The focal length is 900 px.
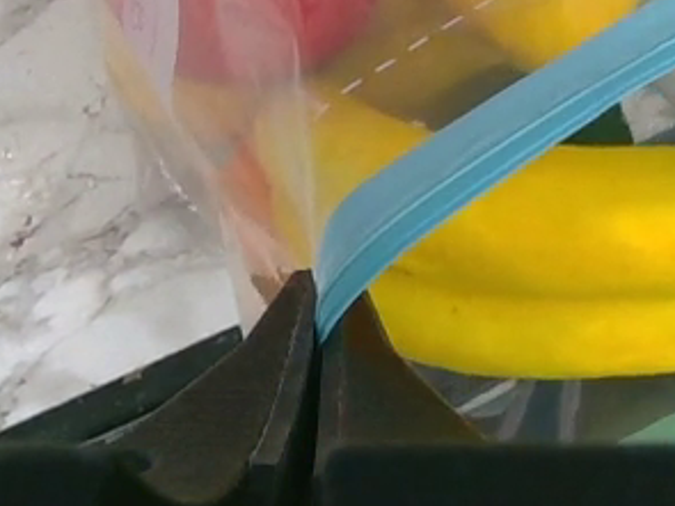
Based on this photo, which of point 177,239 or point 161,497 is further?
point 177,239

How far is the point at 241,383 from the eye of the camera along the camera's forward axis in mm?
97

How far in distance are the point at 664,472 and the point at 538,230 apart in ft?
0.515

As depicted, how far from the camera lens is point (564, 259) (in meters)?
0.188

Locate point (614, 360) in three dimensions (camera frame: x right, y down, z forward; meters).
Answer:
(0.065, 0.025, 0.210)

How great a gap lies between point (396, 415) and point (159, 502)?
0.047 m

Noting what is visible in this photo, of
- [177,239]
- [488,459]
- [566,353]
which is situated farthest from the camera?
[177,239]

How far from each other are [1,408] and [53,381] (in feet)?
0.076

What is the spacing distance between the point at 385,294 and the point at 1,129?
0.665 ft

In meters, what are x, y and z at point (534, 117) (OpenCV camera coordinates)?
(0.027, -0.018, 0.121)

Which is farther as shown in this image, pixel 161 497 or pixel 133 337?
pixel 133 337

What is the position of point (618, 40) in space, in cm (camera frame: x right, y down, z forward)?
(4.0, -3.0, 12.2)

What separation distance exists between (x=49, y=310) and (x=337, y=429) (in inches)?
12.39

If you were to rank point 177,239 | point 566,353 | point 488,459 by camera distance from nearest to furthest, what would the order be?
point 488,459 < point 566,353 < point 177,239

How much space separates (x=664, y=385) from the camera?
8.98 inches

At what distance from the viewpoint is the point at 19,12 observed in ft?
1.095

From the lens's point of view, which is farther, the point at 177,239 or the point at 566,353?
the point at 177,239

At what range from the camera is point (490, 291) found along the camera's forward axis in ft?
0.671

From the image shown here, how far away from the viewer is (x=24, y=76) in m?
0.342

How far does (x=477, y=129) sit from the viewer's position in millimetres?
124

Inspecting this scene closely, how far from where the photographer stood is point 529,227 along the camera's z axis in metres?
0.187

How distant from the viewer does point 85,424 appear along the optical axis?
40.0 cm

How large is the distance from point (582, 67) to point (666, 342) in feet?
0.339
